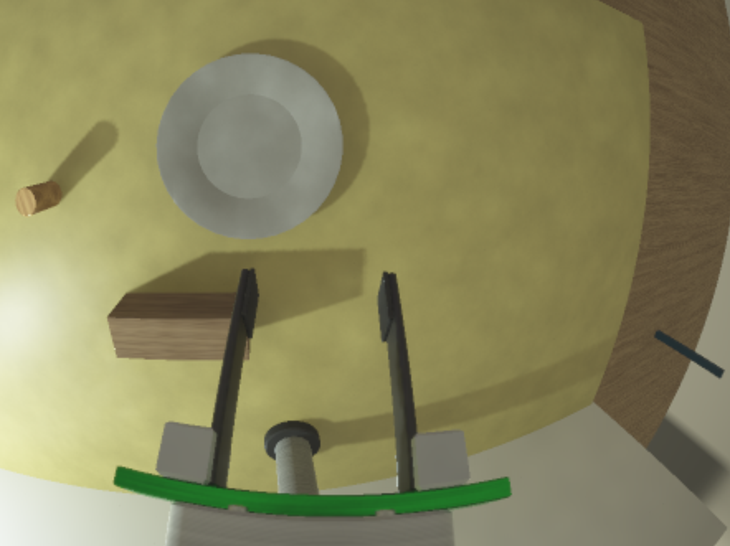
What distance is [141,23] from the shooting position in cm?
28.1

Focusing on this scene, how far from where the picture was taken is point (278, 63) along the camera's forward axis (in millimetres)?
334

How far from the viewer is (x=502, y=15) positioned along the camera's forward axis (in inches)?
15.46

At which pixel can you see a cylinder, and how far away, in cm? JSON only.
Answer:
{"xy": [37, 198], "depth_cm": 26.9}

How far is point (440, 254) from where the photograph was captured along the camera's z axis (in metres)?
0.490

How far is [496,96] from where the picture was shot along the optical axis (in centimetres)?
43.2

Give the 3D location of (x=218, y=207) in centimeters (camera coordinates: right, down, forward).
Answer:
(-16.5, -7.3, 37.8)

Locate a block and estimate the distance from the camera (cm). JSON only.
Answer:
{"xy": [172, 325], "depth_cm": 35.1}

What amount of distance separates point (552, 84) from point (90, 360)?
808 millimetres

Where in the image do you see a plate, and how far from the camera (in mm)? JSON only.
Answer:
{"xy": [250, 145], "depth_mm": 370}

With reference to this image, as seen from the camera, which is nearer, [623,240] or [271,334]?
[271,334]

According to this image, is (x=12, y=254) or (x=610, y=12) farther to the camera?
(x=610, y=12)

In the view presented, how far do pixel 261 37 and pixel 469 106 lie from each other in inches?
10.92

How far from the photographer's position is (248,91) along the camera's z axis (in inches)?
13.61

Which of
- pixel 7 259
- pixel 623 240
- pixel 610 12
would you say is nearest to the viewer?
pixel 7 259

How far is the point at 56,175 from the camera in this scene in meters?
0.312

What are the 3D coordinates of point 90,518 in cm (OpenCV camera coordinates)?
(-49.0, 50.1, 43.2)

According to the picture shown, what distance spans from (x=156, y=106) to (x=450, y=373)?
57.6cm

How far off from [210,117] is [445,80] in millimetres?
293

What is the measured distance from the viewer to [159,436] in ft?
1.584
